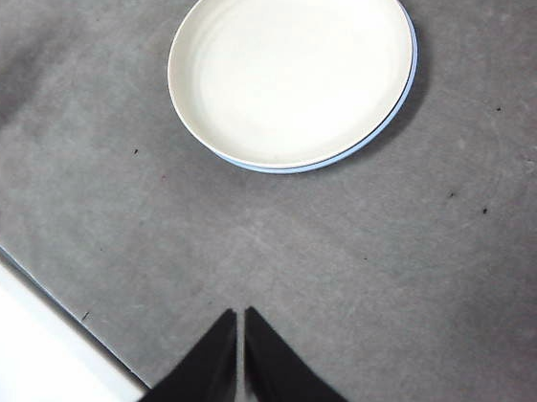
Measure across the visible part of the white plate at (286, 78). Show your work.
Actual span ~ 20.3 cm
Opposite edges: (168, 81), (412, 81)
Apparent span = 412 - 168 = 244 px
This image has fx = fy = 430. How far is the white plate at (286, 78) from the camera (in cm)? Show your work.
Depth = focal length * actual span / apparent span = 430 * 20.3 / 244 = 35.8 cm
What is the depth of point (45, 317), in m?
0.39
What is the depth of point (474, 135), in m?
0.33
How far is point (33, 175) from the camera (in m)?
0.44
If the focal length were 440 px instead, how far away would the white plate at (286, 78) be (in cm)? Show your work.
Depth = focal length * actual span / apparent span = 440 * 20.3 / 244 = 36.6 cm
